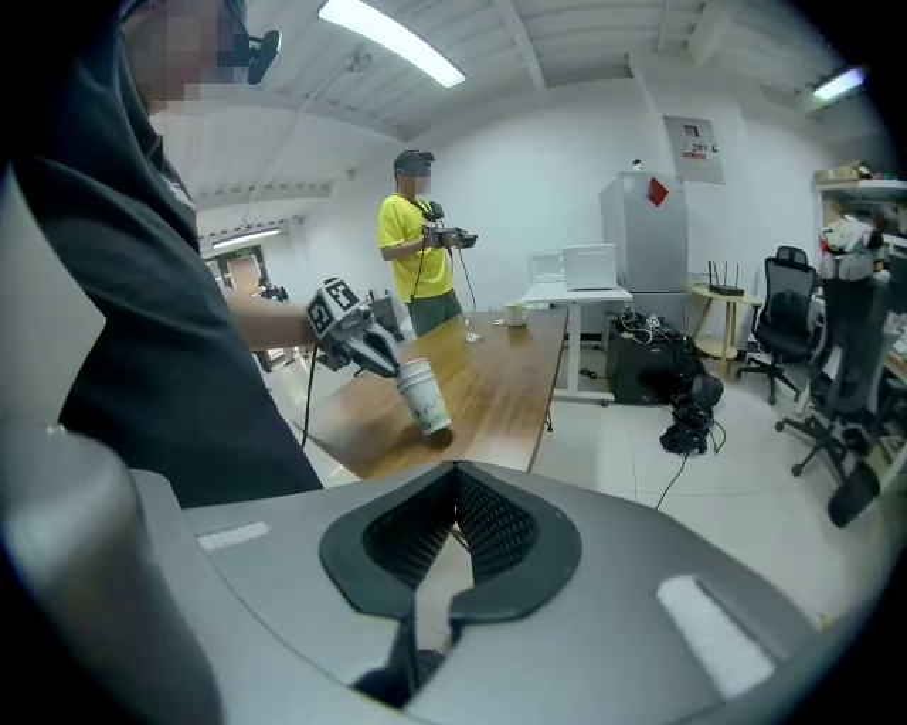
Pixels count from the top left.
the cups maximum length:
5 inches
